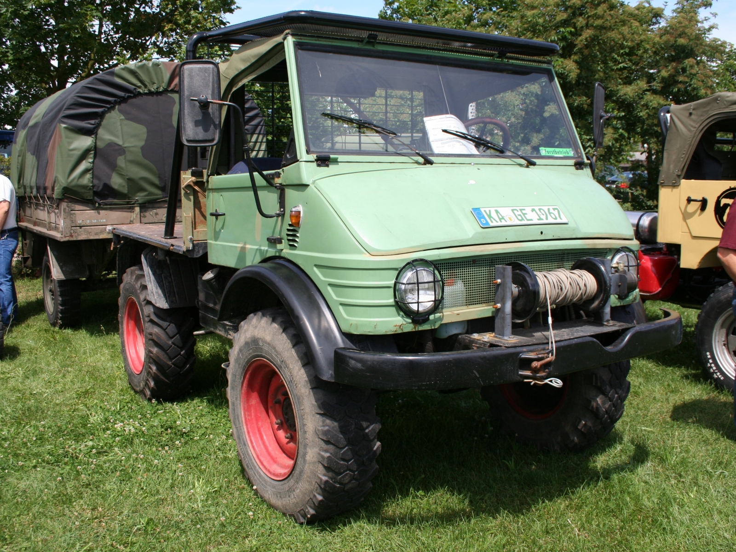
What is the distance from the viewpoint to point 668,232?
5965mm

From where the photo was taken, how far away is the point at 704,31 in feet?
45.5

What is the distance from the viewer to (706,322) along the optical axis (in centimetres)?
550

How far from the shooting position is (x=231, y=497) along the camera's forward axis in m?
3.64

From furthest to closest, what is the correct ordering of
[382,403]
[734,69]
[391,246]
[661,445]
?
[734,69] → [382,403] → [661,445] → [391,246]

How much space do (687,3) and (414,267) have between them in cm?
1470

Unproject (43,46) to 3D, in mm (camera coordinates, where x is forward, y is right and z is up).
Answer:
(14969, -7678, 5436)

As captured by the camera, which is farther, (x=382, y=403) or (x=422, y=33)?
(x=382, y=403)

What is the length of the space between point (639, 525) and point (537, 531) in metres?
0.54

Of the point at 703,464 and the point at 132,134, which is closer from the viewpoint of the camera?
the point at 703,464

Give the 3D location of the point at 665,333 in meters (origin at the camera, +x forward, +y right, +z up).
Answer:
(3.29, 1.55, -0.30)

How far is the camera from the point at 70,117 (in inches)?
273

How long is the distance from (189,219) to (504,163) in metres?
2.14

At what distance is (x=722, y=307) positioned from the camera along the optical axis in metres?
5.43

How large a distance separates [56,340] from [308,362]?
17.0 ft

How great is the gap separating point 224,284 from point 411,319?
1867mm

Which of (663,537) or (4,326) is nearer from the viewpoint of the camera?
(663,537)

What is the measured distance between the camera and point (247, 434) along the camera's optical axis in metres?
3.66

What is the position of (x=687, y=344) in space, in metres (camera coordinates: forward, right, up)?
(6.59, 3.33, -0.72)

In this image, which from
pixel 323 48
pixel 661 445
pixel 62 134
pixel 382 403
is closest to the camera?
pixel 323 48

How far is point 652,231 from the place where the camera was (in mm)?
6770

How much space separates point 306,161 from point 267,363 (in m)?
1.11

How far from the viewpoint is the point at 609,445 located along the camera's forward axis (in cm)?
421
